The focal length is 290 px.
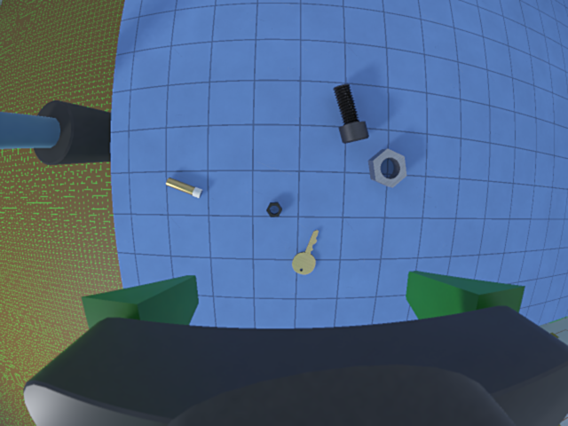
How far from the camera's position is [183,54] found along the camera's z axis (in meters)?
0.301

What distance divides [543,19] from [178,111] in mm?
616

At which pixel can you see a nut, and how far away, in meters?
[274,214], 0.330 meters

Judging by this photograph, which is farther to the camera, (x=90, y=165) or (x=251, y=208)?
(x=90, y=165)

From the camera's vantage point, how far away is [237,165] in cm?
32.6

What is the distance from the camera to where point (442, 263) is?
350 mm

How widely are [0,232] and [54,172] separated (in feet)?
2.031

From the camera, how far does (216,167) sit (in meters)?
0.326

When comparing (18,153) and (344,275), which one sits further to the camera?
(18,153)

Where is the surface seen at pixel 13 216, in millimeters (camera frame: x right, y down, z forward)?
(-1415, 16, 1060)

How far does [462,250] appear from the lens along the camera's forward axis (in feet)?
1.139

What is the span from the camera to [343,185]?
33.1 centimetres

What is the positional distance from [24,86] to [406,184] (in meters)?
1.680

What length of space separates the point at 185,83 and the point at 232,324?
309mm

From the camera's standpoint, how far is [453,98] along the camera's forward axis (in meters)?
0.311

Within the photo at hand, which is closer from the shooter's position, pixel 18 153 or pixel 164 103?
pixel 164 103

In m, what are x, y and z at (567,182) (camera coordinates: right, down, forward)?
(0.488, -0.053, 0.330)

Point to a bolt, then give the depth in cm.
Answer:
(349, 116), 29.4 cm

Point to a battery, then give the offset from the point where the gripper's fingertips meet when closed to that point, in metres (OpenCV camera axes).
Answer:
[184, 187], offset (-0.124, -0.066, 0.186)

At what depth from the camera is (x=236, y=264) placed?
347mm

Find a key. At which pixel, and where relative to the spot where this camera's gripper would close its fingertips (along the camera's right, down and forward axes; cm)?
[305, 257], offset (1.6, 1.7, 20.8)
